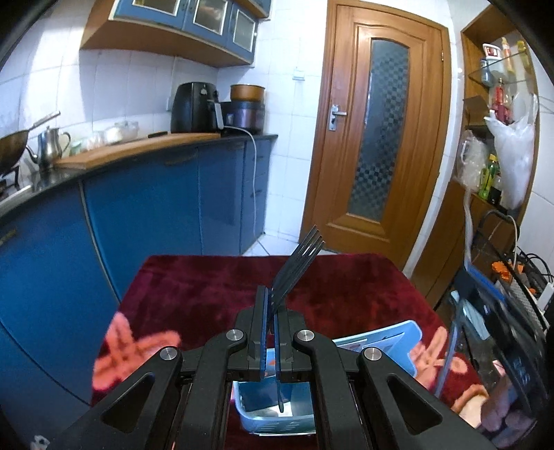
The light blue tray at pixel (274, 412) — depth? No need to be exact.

0.19 m

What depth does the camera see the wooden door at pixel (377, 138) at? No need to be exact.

1.13 m

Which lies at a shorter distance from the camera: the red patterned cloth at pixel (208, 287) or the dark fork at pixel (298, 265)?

the dark fork

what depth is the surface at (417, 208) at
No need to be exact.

1.20 m

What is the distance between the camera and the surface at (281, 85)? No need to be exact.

1.17 m

